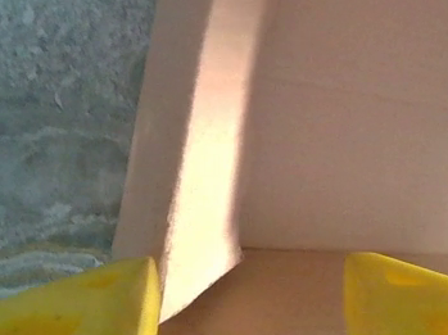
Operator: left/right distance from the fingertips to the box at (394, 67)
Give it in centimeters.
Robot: Right 4.4 centimeters.
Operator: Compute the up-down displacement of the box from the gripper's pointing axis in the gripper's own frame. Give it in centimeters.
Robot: Up 1.4 centimeters.
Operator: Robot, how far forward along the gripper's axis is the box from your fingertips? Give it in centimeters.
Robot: 7.0 centimeters.
